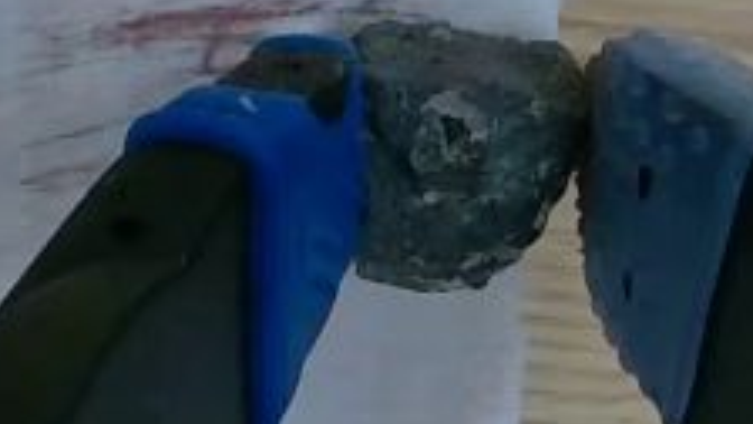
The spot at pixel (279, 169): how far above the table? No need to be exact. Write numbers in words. twenty-five millimetres
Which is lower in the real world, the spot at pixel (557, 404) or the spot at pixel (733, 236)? the spot at pixel (557, 404)
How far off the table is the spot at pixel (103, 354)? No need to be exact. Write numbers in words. fifty-one millimetres
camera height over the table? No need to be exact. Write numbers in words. one hundred twenty-five millimetres
